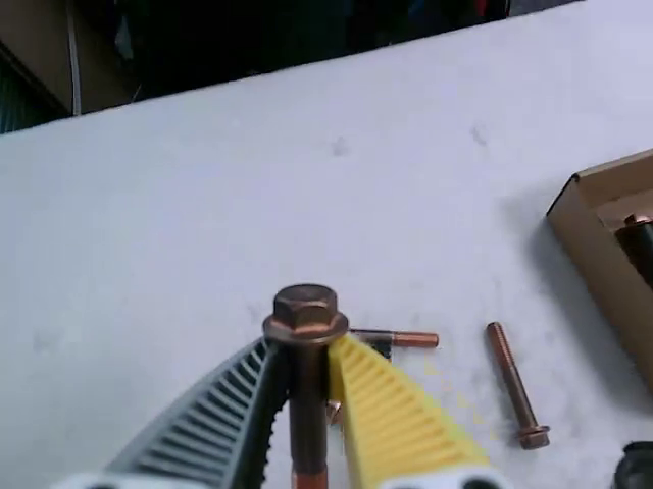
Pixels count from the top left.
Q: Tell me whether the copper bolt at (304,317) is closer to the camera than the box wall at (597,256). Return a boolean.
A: True
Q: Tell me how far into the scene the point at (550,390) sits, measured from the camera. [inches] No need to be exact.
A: 11 in or so.
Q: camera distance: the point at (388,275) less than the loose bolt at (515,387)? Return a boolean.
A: False
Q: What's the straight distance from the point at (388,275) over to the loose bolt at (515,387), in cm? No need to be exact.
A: approx 11 cm
